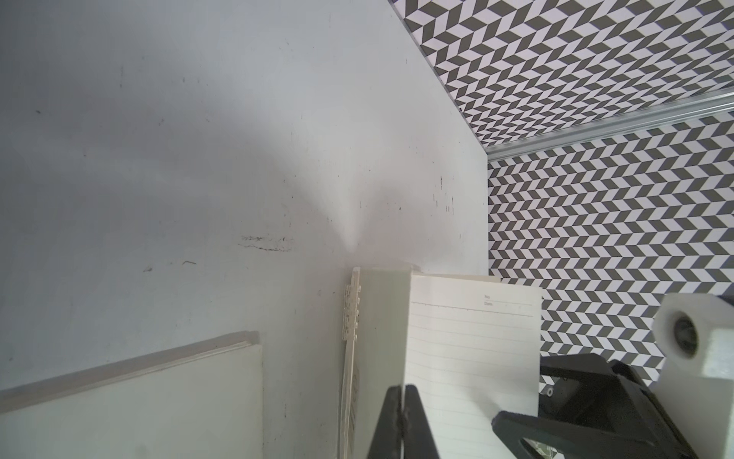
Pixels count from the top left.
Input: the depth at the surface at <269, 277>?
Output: The surface at <269, 277> sits about 0.175 metres away.
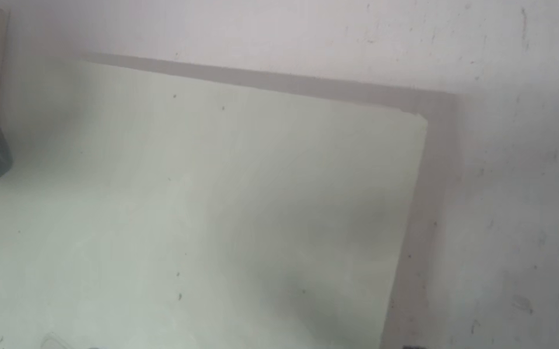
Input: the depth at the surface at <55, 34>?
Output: The surface at <55, 34> sits about 0.175 metres away.
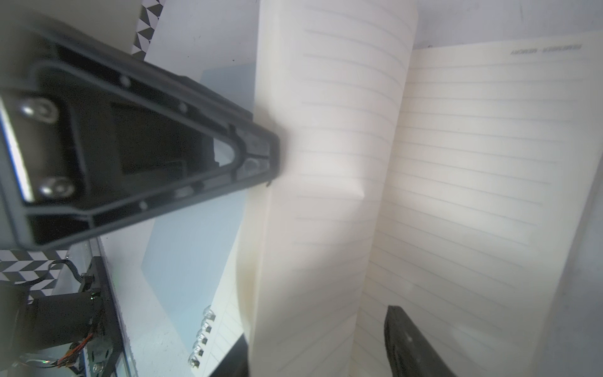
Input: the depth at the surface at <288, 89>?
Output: The surface at <288, 89> sits about 0.075 metres away.
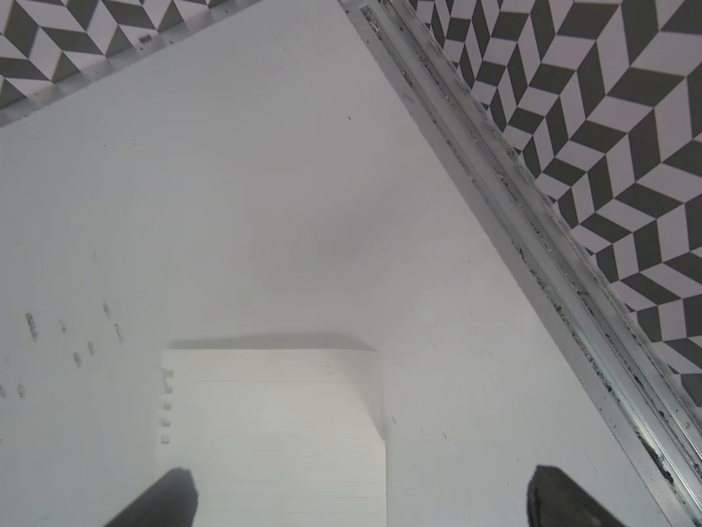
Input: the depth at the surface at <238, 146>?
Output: The surface at <238, 146> sits about 0.285 metres away.
